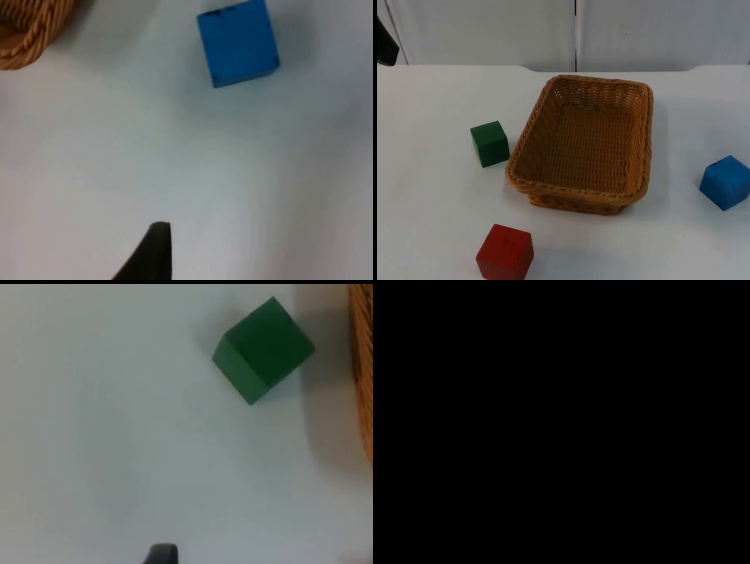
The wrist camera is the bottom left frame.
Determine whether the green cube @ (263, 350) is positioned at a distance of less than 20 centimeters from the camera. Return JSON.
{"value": false}

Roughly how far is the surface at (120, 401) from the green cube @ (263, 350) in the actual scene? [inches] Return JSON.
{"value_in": 4.5}

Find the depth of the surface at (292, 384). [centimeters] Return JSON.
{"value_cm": 40.0}

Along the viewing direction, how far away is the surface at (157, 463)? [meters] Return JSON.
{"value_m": 0.370}

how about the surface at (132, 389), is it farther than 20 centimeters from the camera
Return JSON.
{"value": true}

